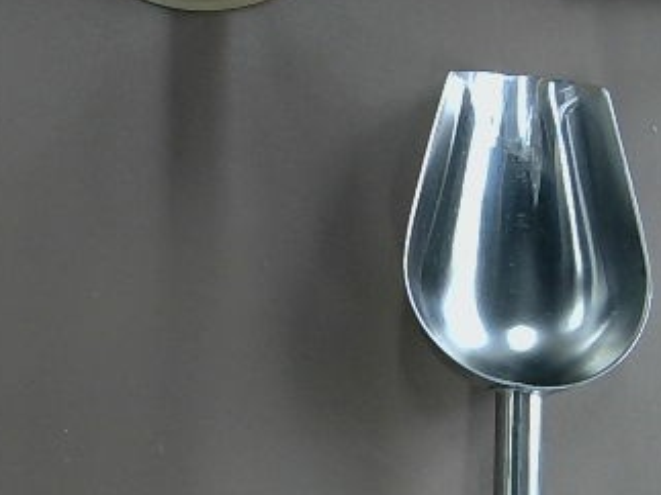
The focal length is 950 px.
- Depth to the surface at (379, 266), please.
- Roughly 41.5 cm from the viewpoint.
- Can you tell how far the surface at (629, 78) is from the camera?
- 43.7 cm from the camera.
- How far off is the surface at (291, 426) from the surface at (379, 266)?
- Straight line: 7.9 cm.
- How much distance separates the camera from the surface at (481, 228)?
- I'd say 39.6 cm.
